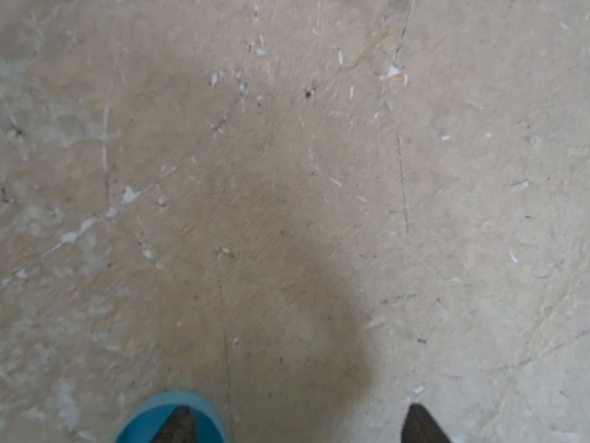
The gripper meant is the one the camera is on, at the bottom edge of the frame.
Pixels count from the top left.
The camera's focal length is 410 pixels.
- Alignment to the small round blue plastic cap at pixel x=152, y=413, two components please: lateral and vertical. Measure in centimeters.
- 3.5 cm left; 0.3 cm up
